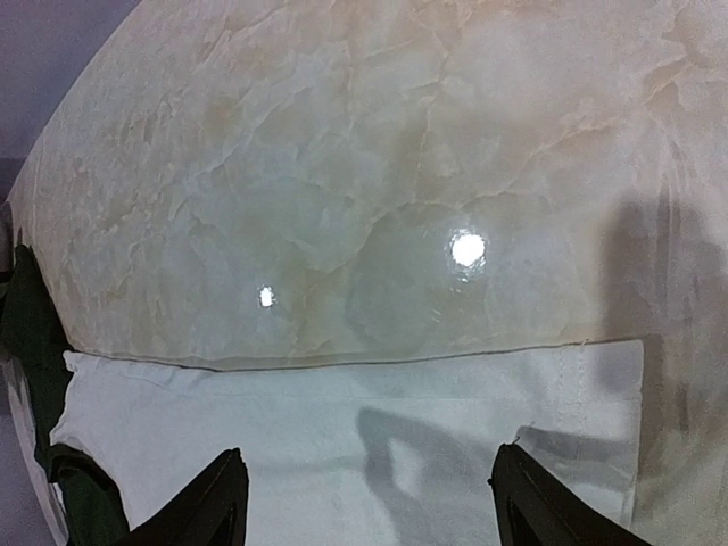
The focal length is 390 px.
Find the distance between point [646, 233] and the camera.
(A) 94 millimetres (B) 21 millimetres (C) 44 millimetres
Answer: A
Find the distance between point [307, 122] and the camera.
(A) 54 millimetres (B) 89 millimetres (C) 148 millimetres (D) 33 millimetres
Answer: C
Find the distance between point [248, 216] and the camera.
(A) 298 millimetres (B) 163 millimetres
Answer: B
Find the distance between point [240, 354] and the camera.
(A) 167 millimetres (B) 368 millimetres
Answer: A
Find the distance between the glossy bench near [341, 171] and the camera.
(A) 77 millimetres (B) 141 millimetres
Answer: B
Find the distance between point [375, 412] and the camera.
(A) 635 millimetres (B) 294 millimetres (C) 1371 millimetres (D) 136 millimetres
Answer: D
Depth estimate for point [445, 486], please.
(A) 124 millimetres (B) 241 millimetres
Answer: A
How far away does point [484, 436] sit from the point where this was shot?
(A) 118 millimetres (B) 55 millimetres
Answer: A
